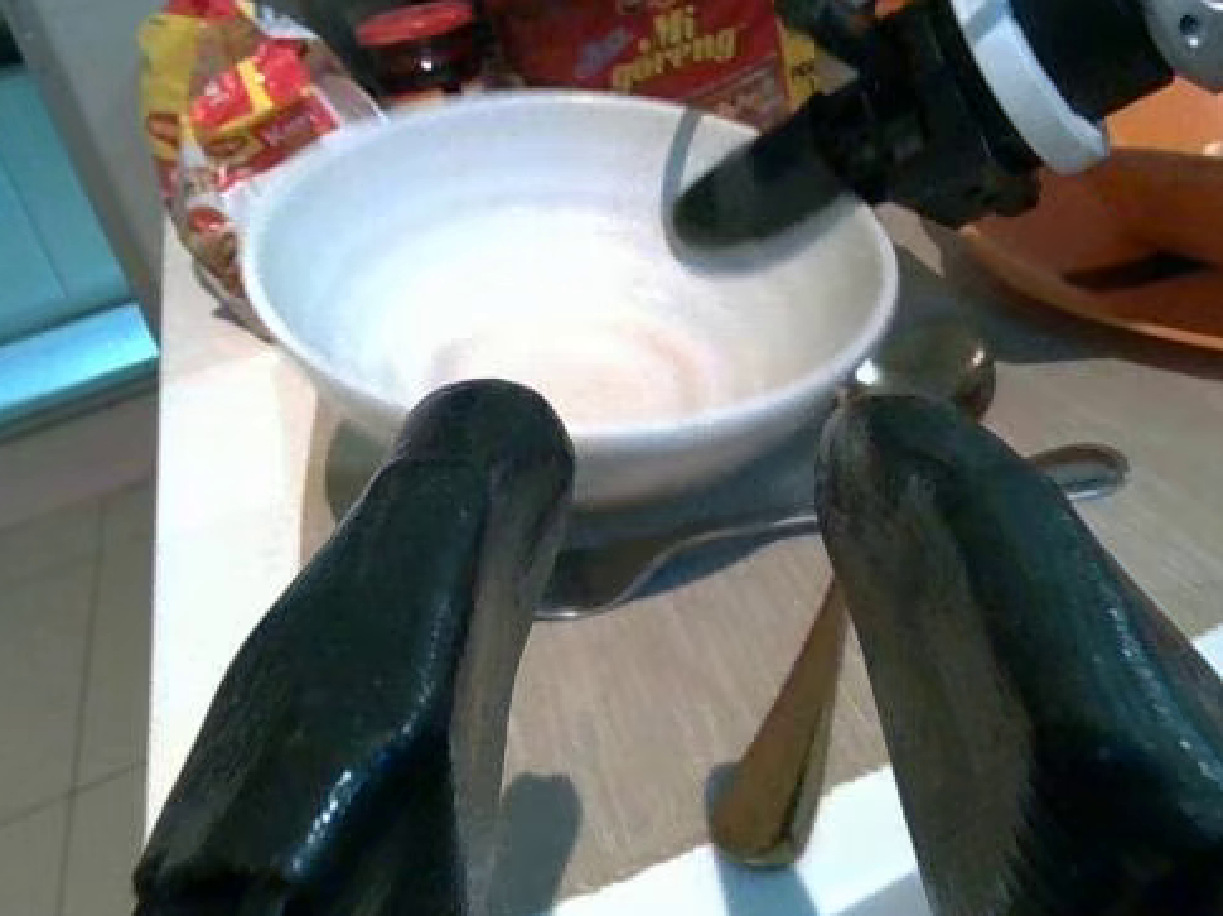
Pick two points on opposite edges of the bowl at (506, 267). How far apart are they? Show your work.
True size ≈ 16.5 cm
Edge pixels: (263, 193), (851, 372)
Size in pixels = √((851 − 263)² + (372 − 193)²) = 615 px
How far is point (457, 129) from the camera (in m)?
0.33
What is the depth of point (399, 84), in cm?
52.8
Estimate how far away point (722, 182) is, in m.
0.30
